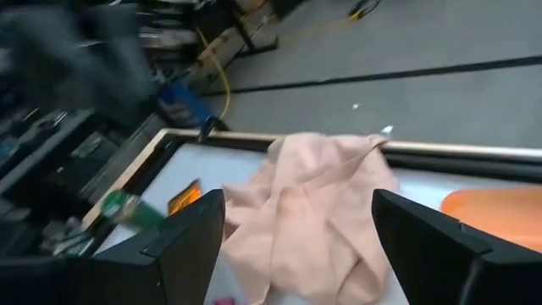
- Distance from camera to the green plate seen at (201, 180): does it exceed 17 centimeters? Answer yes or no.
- I can't tell, because I don't see any green plate.
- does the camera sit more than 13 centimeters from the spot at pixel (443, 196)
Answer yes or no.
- yes
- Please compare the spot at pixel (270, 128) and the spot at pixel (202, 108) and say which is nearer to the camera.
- the spot at pixel (270, 128)
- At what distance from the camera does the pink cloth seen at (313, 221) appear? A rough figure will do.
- 34 centimeters
